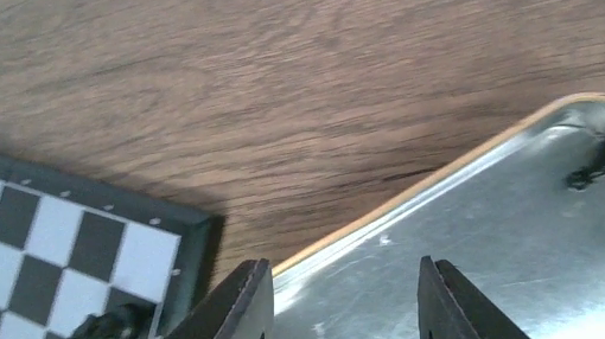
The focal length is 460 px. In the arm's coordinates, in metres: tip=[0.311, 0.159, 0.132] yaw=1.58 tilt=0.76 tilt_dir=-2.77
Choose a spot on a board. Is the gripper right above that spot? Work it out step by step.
Board: pixel (58, 247)
Going straight down, the gripper lands at: (429, 266)
Offset right in the image ≈ -0.195 m
Offset up in the image ≈ 0.007 m
Image right, in the arm's axes = (cos(yaw), sin(yaw)) = (cos(1.58), sin(1.58)) = (-0.009, 1.000)
Image up, in the arm's axes = (-sin(yaw), cos(yaw)) = (-1.000, -0.009)
Move = offset right × image right + offset up × image up = -0.195 × (-0.009, 1.000) + 0.007 × (-1.000, -0.009) = (-0.005, -0.195) m
Goal = tip + move = (0.311, 0.159) + (-0.005, -0.195) = (0.306, -0.036) m
Length of the move = √((-0.005)² + (-0.195)²) = 0.195 m
Lined up (within 0.02 m)? 0.195 ≥ 0.02, so no
